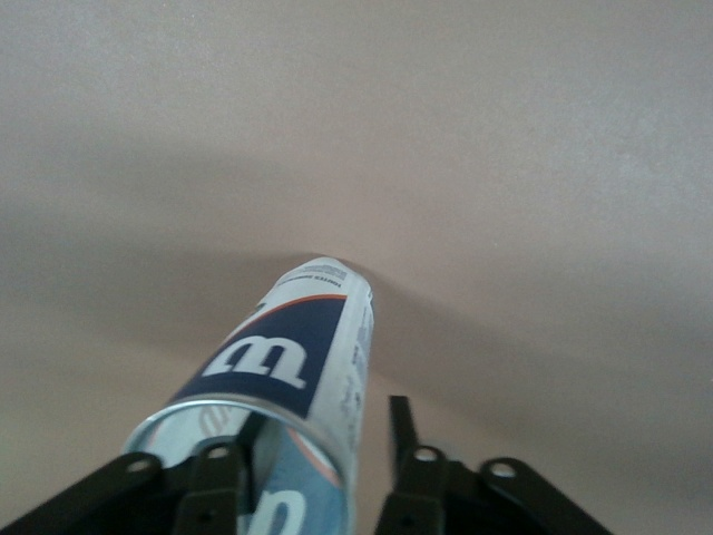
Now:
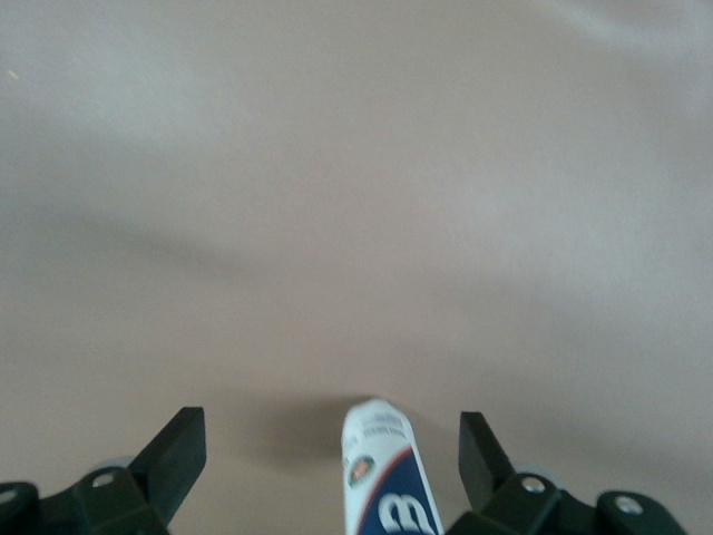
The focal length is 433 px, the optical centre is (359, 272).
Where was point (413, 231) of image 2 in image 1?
out of view
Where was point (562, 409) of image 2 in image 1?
[612, 264]
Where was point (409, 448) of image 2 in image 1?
[337, 298]
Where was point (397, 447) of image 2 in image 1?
[313, 293]
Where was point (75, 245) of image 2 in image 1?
out of view
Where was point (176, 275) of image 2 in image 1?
[26, 89]
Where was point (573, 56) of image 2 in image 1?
out of view
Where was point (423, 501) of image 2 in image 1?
[316, 348]
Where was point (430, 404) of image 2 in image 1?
[404, 261]
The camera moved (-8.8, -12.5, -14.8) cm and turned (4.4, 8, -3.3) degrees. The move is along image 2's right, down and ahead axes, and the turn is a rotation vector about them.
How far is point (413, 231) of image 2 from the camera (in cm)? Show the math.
Same point in image 1: out of view, so can't triangulate
Depth by eye ≈ 43.1 cm
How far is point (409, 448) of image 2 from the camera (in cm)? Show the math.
Same point in image 1: (337, 298)
Lens distortion: small
Corrected for the turn = (337, 298) rotated by (-4.4, -8, 3.3) degrees = (273, 329)
Disparity in x = 273 − 409 = -136 px
Pixels from centre = 273 − 359 = -86 px
Depth = (focal length × move right − pixels from centre × move ahead) ÷ disparity = (433 × (-8.8) − (-86) × (-14.8)) ÷ (-136) = (-3810.4 − 1272.8) ÷ (-136) = -5083.2 ÷ (-136) = 37.4 cm
